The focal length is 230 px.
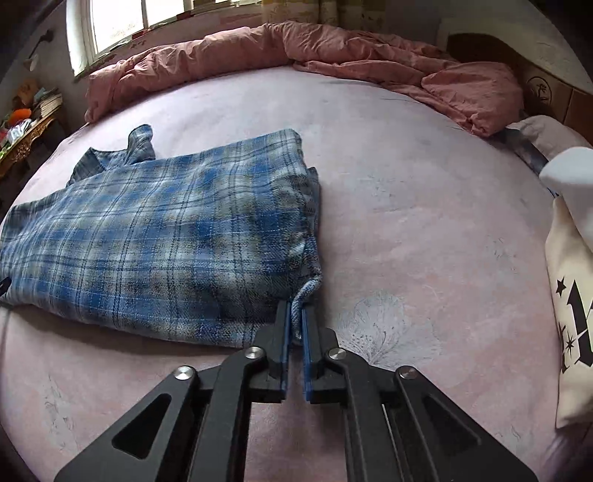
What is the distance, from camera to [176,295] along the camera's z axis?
0.12 metres

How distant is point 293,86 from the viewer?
443 millimetres

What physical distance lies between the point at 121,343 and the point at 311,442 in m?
0.14

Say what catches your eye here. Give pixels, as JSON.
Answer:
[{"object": "cream printed bag", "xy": [571, 297]}]

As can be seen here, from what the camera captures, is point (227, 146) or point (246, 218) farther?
point (227, 146)

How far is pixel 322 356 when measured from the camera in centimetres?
7.7

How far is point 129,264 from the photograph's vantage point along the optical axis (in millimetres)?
128

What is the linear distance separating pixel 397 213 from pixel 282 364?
16.1 centimetres

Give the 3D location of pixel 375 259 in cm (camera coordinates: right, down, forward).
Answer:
(5.5, 0.7, 15.3)

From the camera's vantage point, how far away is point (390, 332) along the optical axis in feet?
0.39

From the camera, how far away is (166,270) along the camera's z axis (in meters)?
0.12

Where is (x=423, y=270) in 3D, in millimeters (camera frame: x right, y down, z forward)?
(92, 15, 146)

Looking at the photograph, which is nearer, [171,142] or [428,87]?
[171,142]

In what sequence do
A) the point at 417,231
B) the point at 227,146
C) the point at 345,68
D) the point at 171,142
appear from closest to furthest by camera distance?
the point at 417,231 → the point at 227,146 → the point at 171,142 → the point at 345,68

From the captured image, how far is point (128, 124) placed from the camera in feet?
1.35

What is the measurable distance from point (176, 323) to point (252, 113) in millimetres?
354

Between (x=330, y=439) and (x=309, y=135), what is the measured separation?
1.017 feet

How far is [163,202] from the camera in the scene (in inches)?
6.42
